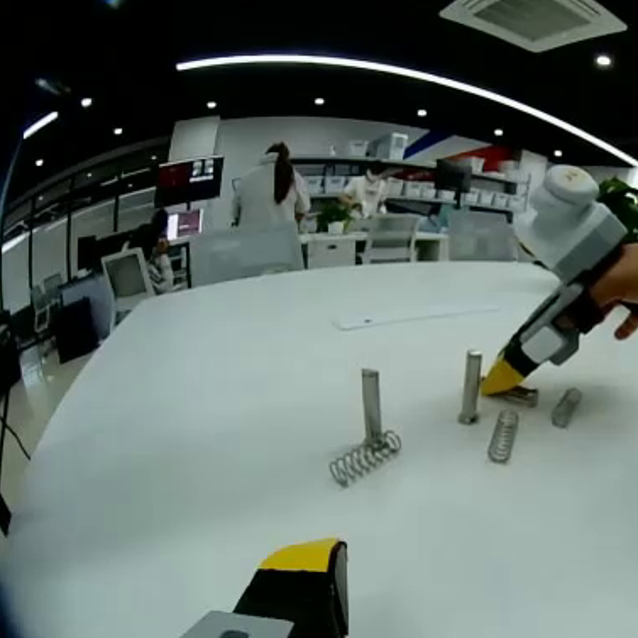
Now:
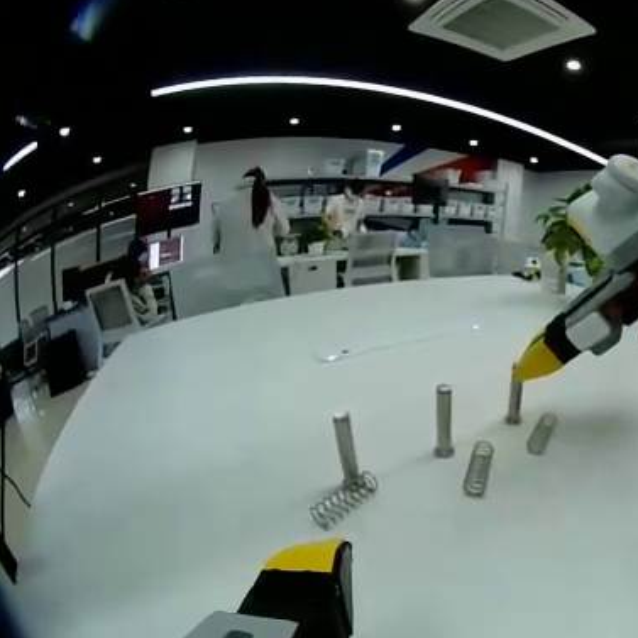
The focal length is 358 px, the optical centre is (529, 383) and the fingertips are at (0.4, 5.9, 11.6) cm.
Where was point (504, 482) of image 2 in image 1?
[528, 452]
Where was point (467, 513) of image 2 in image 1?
[490, 481]
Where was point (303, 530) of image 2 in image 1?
[319, 491]
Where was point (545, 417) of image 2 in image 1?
[570, 392]
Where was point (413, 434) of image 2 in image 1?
[437, 399]
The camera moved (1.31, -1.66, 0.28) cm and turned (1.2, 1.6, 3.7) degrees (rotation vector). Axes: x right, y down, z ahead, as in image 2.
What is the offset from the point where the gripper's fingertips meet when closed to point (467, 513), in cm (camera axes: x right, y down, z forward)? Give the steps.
Same point in image 1: (490, 481)
Lens distortion: too large to triangulate
Depth ≈ 22.1 cm
Right of the camera ≈ -4.0 cm
Down from the camera ≈ 8.5 cm
Offset = (right, down, depth) - fingertips = (-4.0, 8.5, 22.1) - (0.4, 5.9, 11.6) = (-4.4, 2.6, 10.5) cm
Between the fingers? no
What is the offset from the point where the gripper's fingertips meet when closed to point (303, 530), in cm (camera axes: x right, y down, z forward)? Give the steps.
Same point in image 1: (319, 491)
Lens distortion: too large to triangulate
Depth ≈ 17.8 cm
Right of the camera ≈ -14.1 cm
Down from the camera ≈ 9.2 cm
Offset = (right, down, depth) - fingertips = (-14.1, 9.2, 17.8) - (0.4, 5.9, 11.6) = (-14.5, 3.3, 6.2) cm
Between the fingers? no
